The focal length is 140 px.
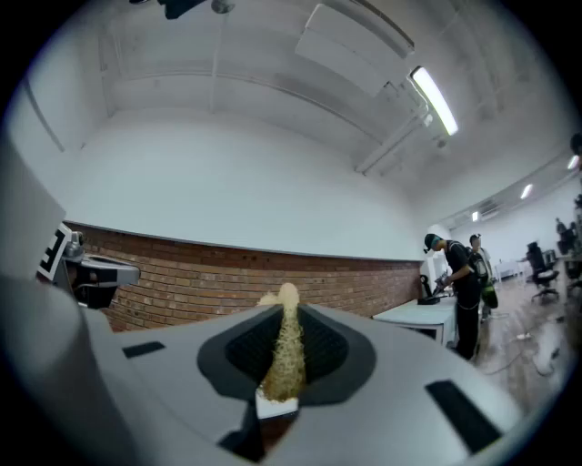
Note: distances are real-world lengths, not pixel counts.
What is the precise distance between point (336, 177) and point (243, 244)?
4.598 ft

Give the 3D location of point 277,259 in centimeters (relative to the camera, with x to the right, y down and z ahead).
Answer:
(-12.6, 20.8, 115.1)

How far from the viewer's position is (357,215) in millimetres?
1571

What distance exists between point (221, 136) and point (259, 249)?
1243 mm

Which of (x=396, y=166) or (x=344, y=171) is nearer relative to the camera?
(x=344, y=171)

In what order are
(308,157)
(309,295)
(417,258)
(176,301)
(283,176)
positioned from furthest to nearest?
(417,258), (308,157), (283,176), (309,295), (176,301)

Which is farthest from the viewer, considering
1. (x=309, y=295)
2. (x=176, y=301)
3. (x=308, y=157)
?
(x=308, y=157)

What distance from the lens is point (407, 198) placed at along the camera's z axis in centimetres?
267.9

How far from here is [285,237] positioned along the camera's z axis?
1.09 m

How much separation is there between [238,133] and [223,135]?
6.78 inches

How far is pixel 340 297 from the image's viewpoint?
1282 mm

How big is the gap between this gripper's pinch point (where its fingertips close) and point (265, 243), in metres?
0.92

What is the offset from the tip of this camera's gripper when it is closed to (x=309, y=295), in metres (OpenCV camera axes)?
(0.158, 0.481, 1.056)

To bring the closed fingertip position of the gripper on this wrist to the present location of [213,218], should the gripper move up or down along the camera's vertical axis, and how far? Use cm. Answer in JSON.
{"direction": "up", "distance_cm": 17.2}

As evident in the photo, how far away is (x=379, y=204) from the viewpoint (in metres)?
1.90

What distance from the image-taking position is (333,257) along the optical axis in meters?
1.40

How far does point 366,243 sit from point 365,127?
5.617 ft

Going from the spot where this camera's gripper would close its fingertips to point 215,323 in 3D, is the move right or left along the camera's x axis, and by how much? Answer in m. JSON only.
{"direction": "left", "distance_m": 0.038}

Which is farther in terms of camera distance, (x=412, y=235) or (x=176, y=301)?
(x=412, y=235)

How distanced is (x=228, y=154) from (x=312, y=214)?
98.3cm

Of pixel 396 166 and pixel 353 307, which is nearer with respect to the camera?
pixel 353 307

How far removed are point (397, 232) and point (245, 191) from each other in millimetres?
2282

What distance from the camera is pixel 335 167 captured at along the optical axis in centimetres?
171.2

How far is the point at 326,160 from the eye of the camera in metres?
1.69

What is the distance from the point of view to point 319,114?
4.603ft

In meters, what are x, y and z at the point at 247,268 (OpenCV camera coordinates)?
(-0.351, 0.255, 1.031)

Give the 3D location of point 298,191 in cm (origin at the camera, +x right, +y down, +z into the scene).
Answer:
(5.9, -42.7, 130.1)
